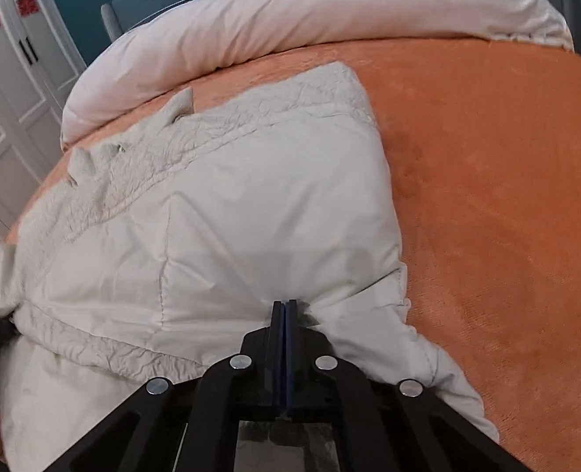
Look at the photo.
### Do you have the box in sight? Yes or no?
No

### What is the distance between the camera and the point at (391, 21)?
14.9 in

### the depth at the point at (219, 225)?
4.9 in

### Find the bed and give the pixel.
(508, 173)

